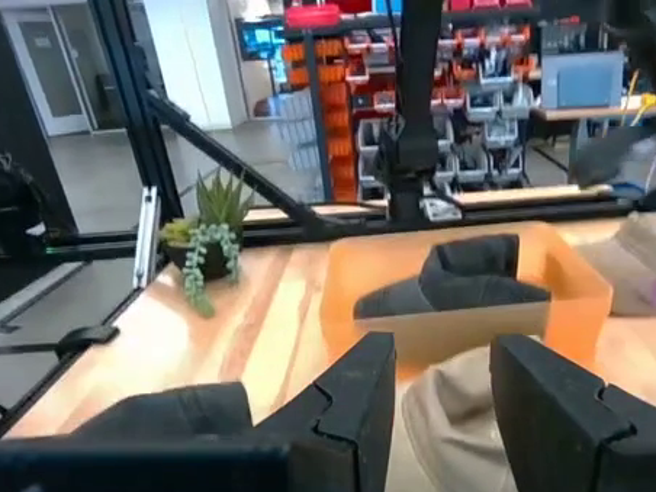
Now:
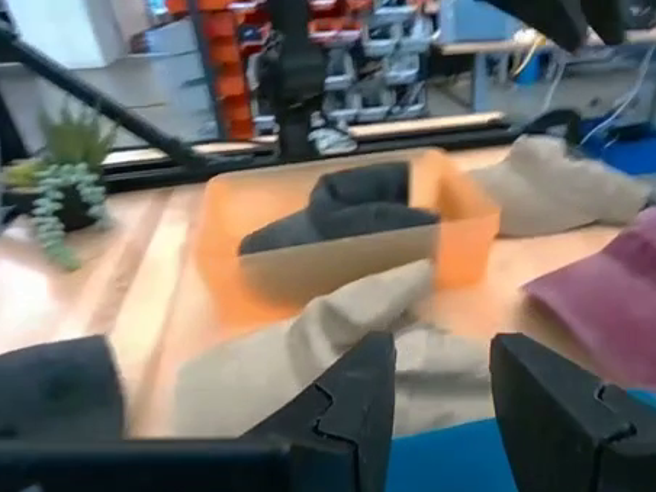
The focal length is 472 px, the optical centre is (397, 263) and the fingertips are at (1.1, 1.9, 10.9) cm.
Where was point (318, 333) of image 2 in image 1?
[434, 401]
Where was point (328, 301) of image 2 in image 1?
[441, 370]
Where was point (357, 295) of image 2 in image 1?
[468, 366]
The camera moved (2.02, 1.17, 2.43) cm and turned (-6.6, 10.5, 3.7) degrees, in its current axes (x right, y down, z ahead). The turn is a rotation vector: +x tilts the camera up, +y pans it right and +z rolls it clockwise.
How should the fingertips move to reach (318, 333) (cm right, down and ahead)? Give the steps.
In image 1: (434, 401)
Lens distortion: small
Corrected for the turn = (434, 401) rotated by (6.6, -10.5, -3.7) degrees = (354, 344)
Shift in x = 354 - 318 = 36 px
Pixels from centre = 354 - 397 = -43 px
Depth = (focal length * move right - pixels from centre * move ahead) / shift = (472 * 2.02 - (-43) * 2.43) / 36 = (953.44 - (-104.49)) / 36 = 1057.93 / 36 = 29.4 cm
Right of the camera = (x - centre x) * depth / focal length = (318 - 397) * 29.4 / 472 = -4.9 cm
Down from the camera = (y - centre y) * depth / focal length = (333 - 263) * 29.4 / 472 = 4.4 cm
From the fingertips = (right, down, depth) - fingertips = (-4.9, 4.4, 29.4) - (1.1, 1.9, 10.9) = (-6.0, 2.5, 18.5) cm
Between the fingers? no
